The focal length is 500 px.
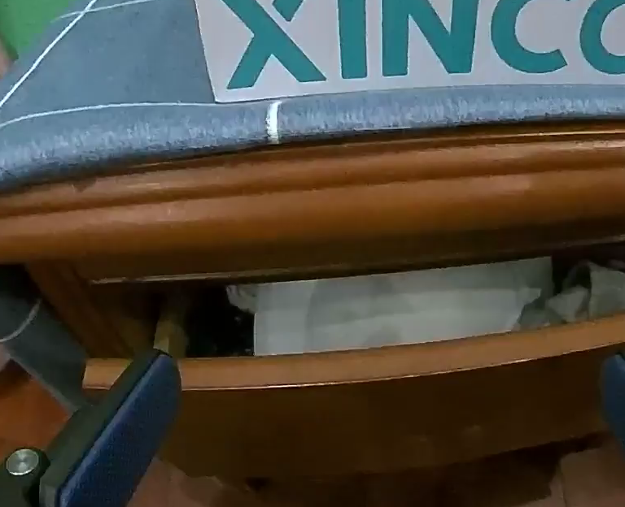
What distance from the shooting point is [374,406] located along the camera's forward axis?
233mm

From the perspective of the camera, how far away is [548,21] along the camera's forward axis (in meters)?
0.137

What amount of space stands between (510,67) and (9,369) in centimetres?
79.5

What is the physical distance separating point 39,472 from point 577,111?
173mm

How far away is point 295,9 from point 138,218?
8.2cm

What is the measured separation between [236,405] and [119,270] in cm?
8.3

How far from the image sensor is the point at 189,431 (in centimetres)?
26.1

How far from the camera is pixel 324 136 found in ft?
0.478

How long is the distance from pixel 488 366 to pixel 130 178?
0.161 m

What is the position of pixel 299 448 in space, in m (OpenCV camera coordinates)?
(-0.010, 0.116, 0.283)

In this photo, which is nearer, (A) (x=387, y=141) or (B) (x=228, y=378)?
(A) (x=387, y=141)

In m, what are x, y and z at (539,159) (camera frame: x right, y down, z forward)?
(0.073, -0.030, 0.148)

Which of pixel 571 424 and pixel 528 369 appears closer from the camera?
pixel 528 369

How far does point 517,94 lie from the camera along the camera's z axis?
5.77 inches

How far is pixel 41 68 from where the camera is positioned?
20.5 centimetres

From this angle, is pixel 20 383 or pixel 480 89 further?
pixel 20 383

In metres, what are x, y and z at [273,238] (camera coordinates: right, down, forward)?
(-0.012, -0.005, 0.160)

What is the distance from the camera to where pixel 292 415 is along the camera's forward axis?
0.790 ft

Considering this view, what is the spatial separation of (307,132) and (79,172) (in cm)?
7.8

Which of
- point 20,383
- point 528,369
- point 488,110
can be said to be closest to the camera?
point 488,110

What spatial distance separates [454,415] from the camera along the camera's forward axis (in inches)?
9.87

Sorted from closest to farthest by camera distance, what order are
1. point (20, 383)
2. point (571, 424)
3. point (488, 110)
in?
point (488, 110)
point (571, 424)
point (20, 383)

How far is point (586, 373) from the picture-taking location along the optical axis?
0.223 m
